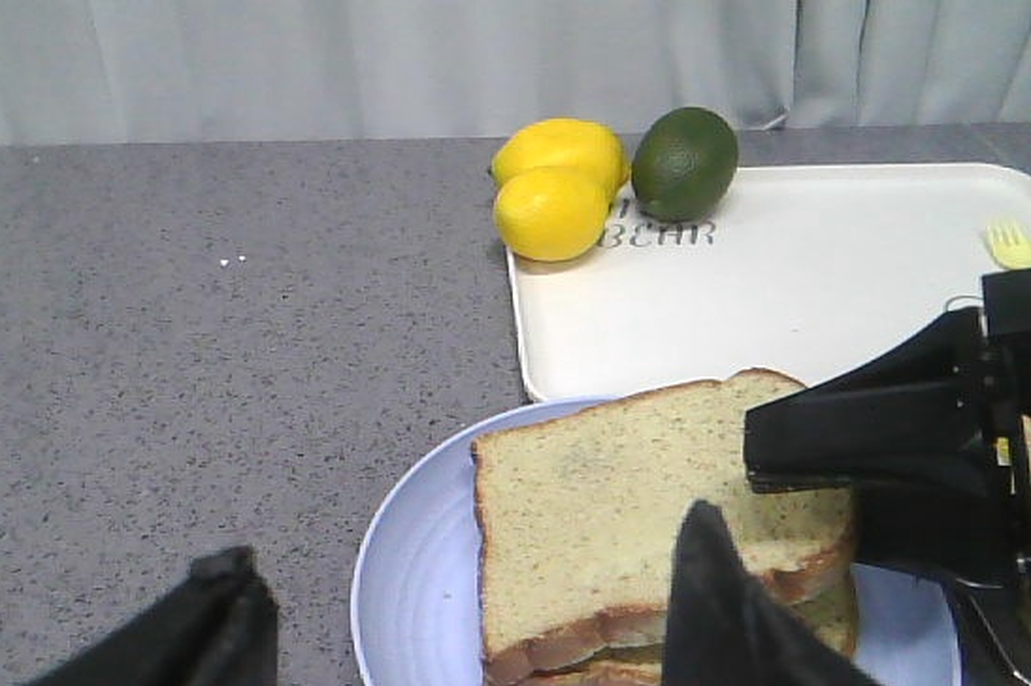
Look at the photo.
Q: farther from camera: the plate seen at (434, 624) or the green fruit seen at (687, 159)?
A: My answer is the green fruit.
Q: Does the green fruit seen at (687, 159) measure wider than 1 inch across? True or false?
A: True.
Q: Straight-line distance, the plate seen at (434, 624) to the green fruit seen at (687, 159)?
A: Around 0.362 metres, point to point.
